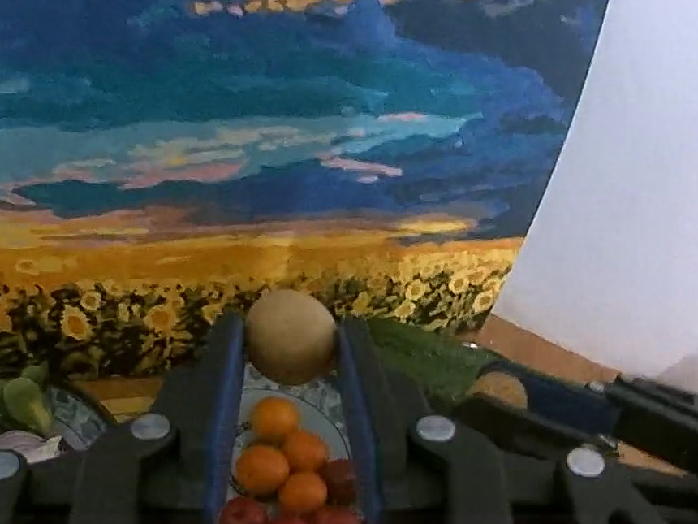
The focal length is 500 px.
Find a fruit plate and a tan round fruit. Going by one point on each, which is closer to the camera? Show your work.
Fruit plate: at (316, 400), depth ~ 37.4 cm
Tan round fruit: at (290, 326), depth ~ 11.8 cm
Compare the depths: 11.8 < 37.4
Closer: tan round fruit
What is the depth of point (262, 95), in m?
0.284
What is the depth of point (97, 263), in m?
0.308
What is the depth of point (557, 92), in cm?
35.3
